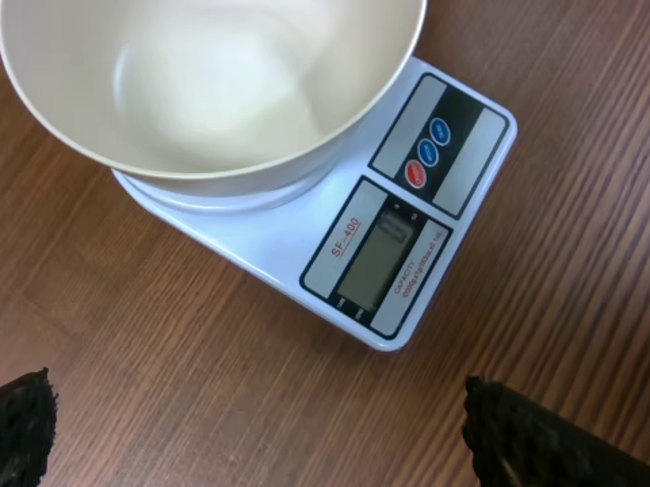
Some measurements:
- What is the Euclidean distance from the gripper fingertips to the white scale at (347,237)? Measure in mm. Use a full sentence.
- The gap between the jaw tips and the white scale is about 142 millimetres.
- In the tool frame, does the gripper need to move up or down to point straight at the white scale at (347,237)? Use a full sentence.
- For pointing at the white scale at (347,237), the required vertical shift in the end effector's frame is down.
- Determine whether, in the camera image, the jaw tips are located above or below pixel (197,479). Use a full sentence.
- The jaw tips appear above pixel (197,479) in the camera image.
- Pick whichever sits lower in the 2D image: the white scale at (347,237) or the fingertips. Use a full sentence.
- In the 2D image, the fingertips appear lower than the white scale at (347,237).
